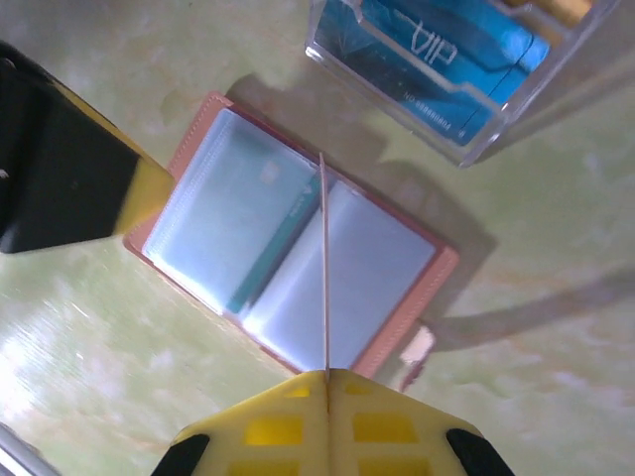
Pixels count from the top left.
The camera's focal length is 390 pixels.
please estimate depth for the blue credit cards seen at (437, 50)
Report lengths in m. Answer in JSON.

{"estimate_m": 0.166}

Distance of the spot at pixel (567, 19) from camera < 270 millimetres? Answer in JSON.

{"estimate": true}

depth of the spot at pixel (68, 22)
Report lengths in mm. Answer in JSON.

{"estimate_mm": 226}

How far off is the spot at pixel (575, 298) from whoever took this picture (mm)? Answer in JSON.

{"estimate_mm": 193}

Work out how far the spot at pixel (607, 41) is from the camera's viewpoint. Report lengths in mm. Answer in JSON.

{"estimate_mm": 181}

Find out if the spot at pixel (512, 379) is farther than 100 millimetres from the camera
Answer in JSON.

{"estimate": true}

